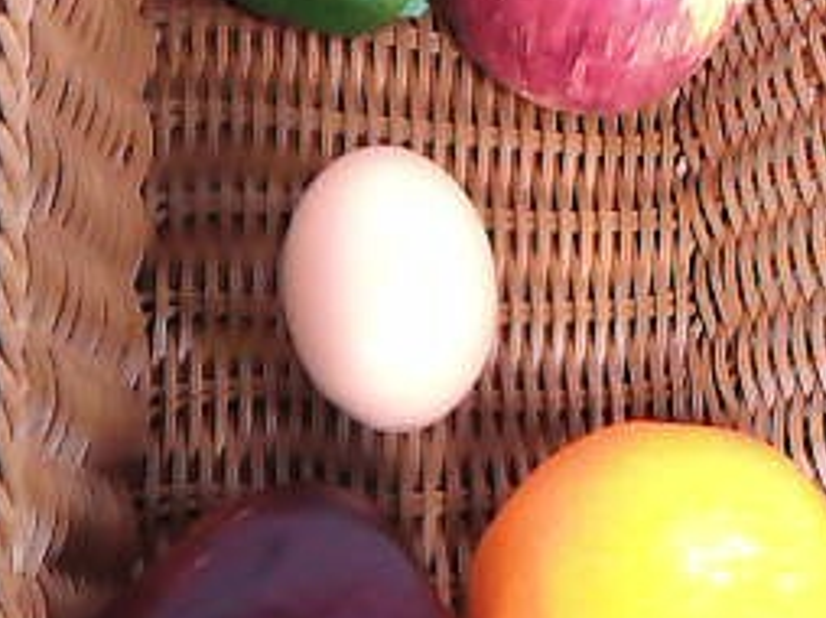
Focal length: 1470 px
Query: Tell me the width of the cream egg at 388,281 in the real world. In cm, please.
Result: 4.4 cm.
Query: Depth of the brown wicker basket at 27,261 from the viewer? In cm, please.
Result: 25.7 cm.
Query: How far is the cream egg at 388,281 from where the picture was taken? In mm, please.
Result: 291 mm.
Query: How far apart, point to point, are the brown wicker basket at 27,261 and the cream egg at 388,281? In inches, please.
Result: 2.7 in.
